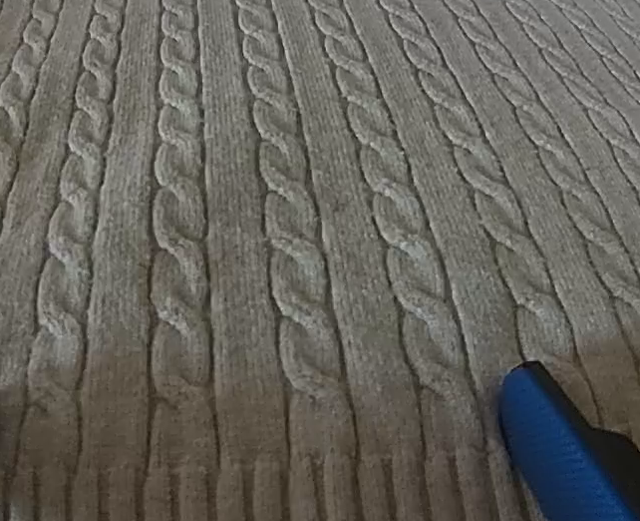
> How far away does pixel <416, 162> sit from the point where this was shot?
approximately 15.7 centimetres
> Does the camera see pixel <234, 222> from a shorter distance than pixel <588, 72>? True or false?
true
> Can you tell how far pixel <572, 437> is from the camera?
approximately 8.8 centimetres
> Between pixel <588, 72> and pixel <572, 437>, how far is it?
approximately 15.5 centimetres
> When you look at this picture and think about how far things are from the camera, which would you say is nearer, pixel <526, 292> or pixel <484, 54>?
pixel <526, 292>
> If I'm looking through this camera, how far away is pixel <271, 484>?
approximately 10.1 centimetres
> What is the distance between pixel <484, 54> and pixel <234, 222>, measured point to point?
approximately 11.2 centimetres
